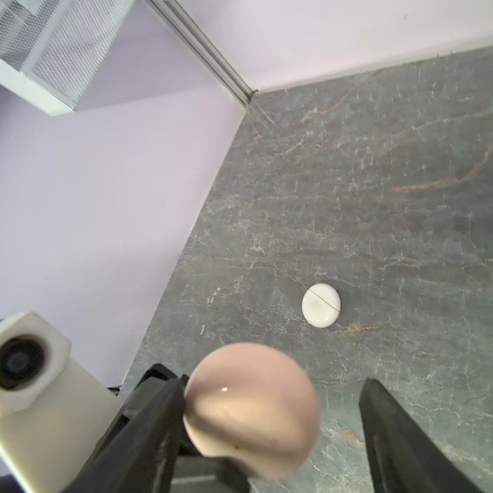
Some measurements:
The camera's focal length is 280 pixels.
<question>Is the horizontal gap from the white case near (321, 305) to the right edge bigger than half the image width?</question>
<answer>No</answer>
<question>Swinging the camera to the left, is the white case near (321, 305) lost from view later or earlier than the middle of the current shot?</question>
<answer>Earlier</answer>
